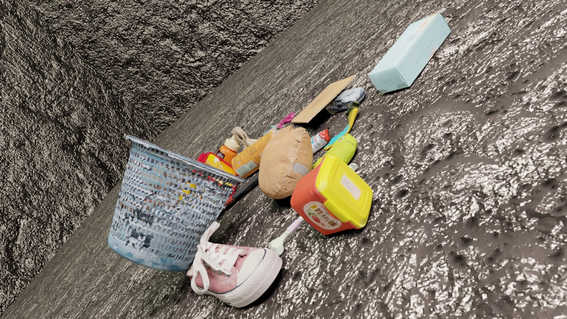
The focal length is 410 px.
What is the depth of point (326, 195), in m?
0.510
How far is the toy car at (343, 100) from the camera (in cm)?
88.1
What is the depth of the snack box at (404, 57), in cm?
78.7
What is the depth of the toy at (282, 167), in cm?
77.4
